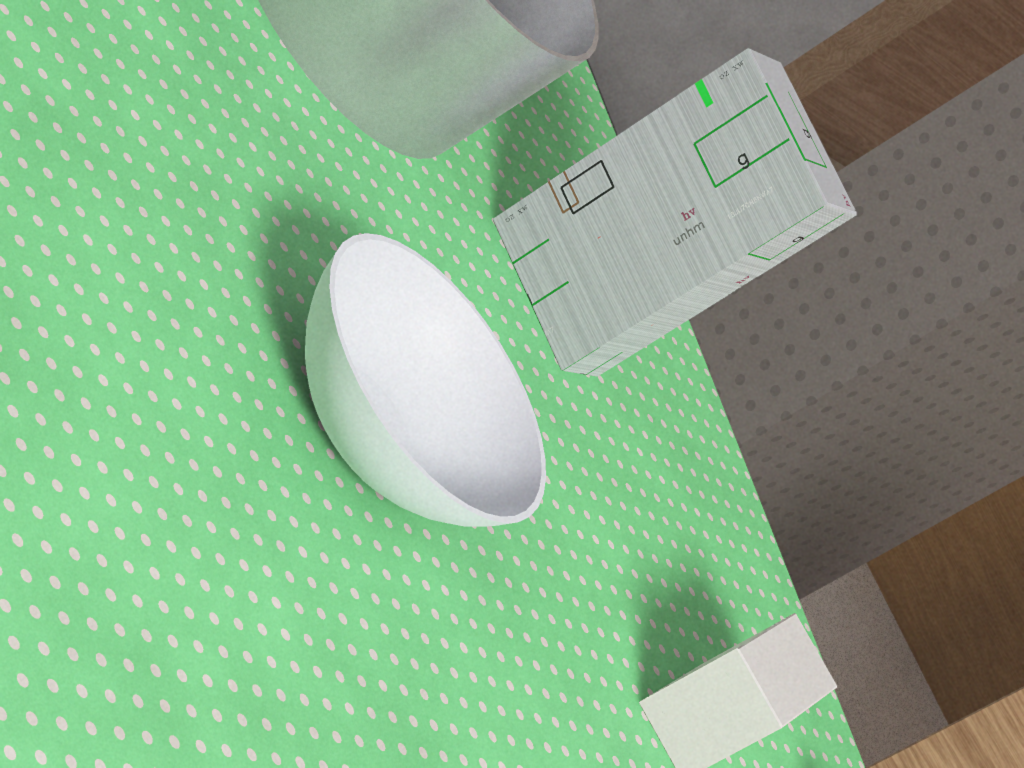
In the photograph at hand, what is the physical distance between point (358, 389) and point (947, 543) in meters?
3.281

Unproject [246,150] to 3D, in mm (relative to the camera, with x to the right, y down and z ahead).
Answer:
(-118, -104, 1127)

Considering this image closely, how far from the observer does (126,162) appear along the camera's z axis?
1037 millimetres

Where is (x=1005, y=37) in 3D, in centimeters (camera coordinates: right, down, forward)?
(75.7, -53.2, 389.6)

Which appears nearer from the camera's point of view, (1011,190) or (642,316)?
(642,316)

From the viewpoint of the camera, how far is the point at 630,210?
49.80 inches

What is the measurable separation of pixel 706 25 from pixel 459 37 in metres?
3.124

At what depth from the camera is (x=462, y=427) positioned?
1119mm

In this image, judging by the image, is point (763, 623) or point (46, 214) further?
point (763, 623)

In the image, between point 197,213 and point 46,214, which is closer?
point 46,214

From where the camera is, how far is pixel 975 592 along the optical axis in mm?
4156

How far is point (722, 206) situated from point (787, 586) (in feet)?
0.797

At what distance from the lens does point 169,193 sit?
105.2 cm

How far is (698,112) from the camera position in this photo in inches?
49.21

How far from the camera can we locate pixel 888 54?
3835 mm

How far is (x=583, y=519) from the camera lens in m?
1.212

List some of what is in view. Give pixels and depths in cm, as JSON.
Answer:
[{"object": "bowl", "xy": [420, 389], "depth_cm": 112.0}]

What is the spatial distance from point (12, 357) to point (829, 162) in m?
0.492
